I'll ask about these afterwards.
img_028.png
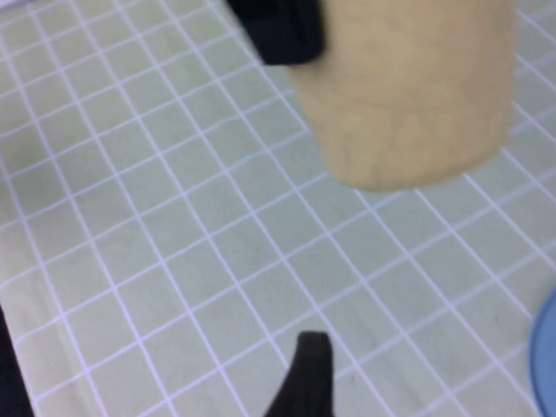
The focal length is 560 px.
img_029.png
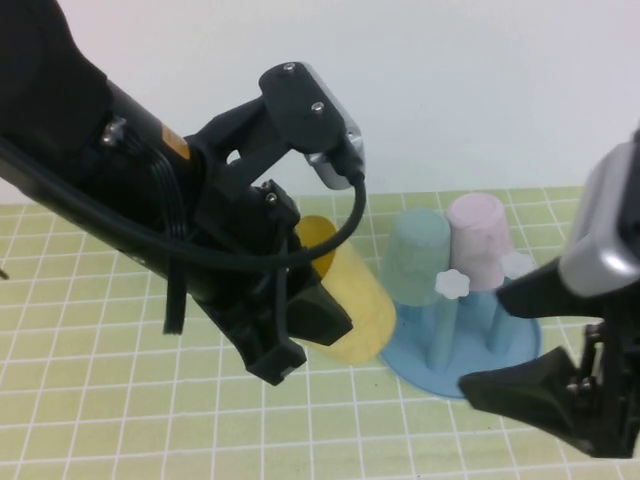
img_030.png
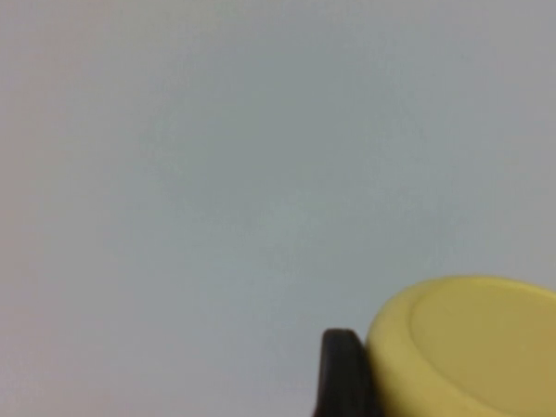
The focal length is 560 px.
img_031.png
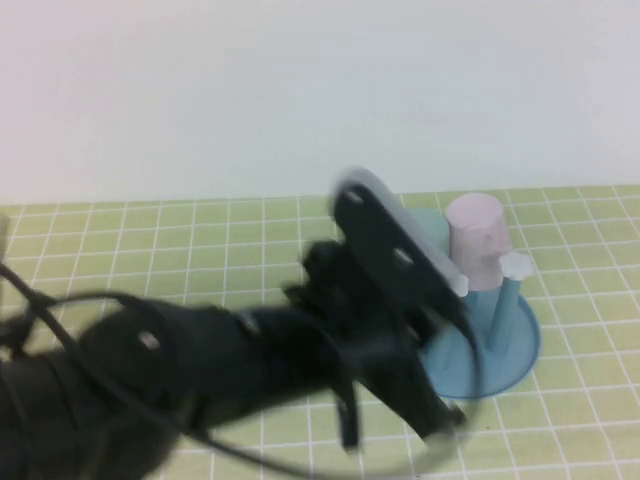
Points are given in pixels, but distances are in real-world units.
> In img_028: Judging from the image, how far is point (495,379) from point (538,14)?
0.374m
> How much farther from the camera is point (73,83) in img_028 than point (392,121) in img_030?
0.275m
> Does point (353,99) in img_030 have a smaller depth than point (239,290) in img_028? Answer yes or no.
Yes
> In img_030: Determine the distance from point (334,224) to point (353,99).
0.064m
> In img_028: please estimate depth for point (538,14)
0.561m
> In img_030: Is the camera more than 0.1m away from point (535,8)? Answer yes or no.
Yes
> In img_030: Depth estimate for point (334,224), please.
0.291m
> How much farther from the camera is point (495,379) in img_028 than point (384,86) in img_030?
0.100m
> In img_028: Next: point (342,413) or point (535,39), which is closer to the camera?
Point (342,413)
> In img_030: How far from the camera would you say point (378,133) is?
0.279m
